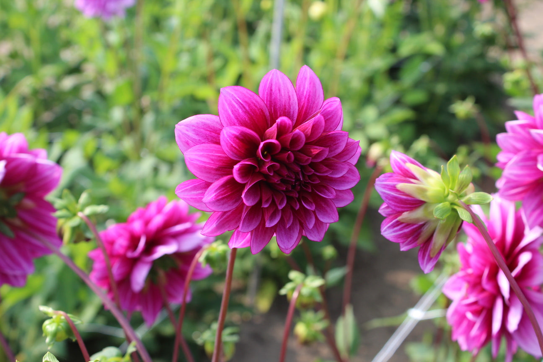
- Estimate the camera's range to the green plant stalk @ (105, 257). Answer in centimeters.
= 37
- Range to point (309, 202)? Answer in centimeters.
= 30
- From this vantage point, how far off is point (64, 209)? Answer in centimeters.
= 37
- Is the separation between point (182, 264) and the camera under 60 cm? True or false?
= true
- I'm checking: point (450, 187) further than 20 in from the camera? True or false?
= false
